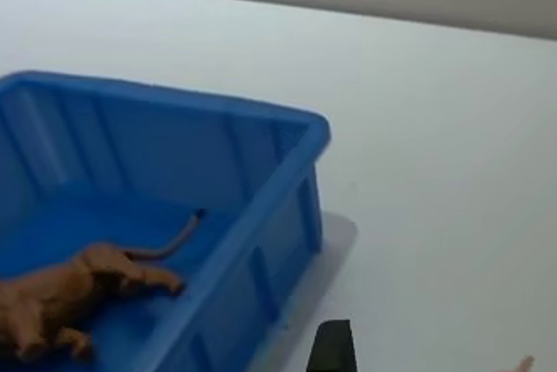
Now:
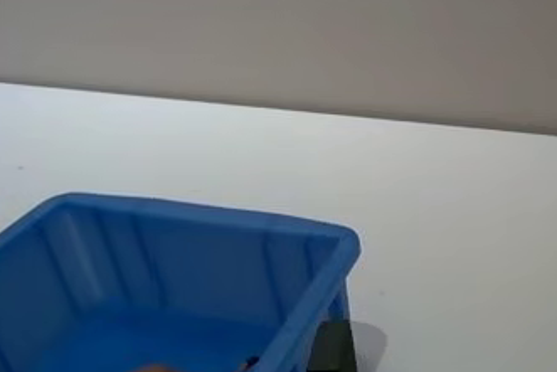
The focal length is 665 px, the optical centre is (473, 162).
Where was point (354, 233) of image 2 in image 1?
[323, 119]
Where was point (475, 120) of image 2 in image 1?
[455, 17]
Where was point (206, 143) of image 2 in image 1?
[174, 30]
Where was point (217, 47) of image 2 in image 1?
out of view
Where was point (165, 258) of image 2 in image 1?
[128, 140]
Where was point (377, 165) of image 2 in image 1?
[353, 59]
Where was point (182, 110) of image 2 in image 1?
out of view
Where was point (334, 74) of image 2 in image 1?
out of view
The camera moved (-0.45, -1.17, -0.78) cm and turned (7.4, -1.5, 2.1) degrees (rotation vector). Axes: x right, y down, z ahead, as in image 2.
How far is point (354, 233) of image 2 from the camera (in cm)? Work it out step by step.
Same point in image 1: (323, 119)
Lens distortion: small
With the camera's turn undone = (323, 119) rotated by (-7.4, 1.5, -2.1) degrees = (341, 210)
Parallax in y = 210 − 233 = -23 px
Pixels from centre = 210 − 162 = 48 px
Depth = (focal length × move down − pixels from centre × move ahead) ÷ parallax = (665 × (-1.17) − 48 × (-0.78)) ÷ (-23) = (-778.05 − (-37.44)) ÷ (-23) = -740.61 ÷ (-23) = 32.2 cm
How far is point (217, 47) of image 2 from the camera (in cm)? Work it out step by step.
Same point in image 1: out of view, so can't triangulate
Depth by eye ≈ 59.0 cm
